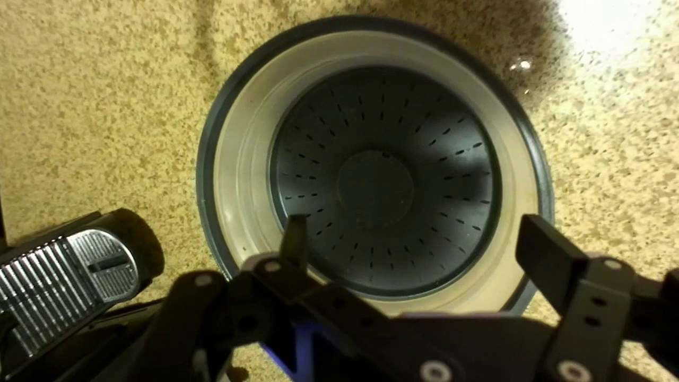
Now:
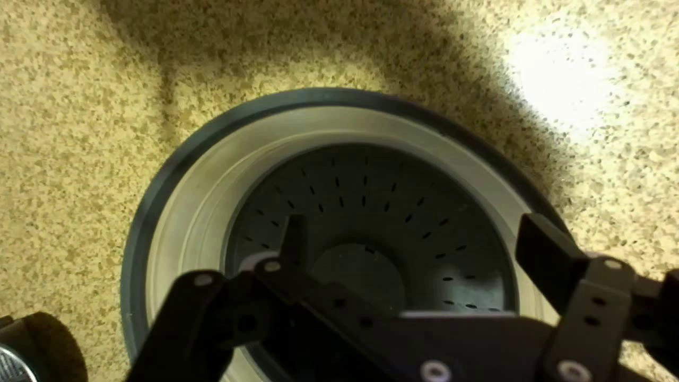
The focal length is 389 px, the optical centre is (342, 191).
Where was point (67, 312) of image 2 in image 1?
[144, 208]
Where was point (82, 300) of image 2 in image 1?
[155, 198]
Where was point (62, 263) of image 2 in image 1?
[136, 169]
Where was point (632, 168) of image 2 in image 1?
[610, 89]
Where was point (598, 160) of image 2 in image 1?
[582, 81]
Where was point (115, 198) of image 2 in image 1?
[175, 115]
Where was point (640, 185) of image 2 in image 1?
[614, 103]
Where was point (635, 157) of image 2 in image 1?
[614, 78]
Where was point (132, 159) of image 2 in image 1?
[188, 82]
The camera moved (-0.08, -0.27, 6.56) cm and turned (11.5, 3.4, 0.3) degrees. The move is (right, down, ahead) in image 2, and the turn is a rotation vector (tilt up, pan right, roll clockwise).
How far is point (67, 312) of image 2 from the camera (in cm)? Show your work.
Match in image 1: (144, 208)
Lens distortion: small
Corrected for the turn = (144, 208) rotated by (-11.5, -3.4, -0.3) degrees = (108, 291)
Disparity in x = 108 - 67 = 41 px
Pixels from centre = 108 - 342 = -234 px
Depth = (focal length * move right - pixels from centre * move ahead) / disparity = (389 * (-0.08) - (-234) * 6.56) / 41 = (-31.12 - (-1535.04)) / 41 = 1503.92 / 41 = 36.7 cm
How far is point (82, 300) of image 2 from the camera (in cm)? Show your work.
Match in image 1: (155, 198)
Lens distortion: small
Corrected for the turn = (155, 198) rotated by (-11.5, -3.4, -0.3) degrees = (121, 280)
Disparity in x = 121 - 82 = 39 px
Pixels from centre = 121 - 342 = -221 px
Depth = (focal length * move right - pixels from centre * move ahead) / disparity = (389 * (-0.08) - (-221) * 6.56) / 39 = (-31.12 - (-1449.76)) / 39 = 1418.64 / 39 = 36.4 cm
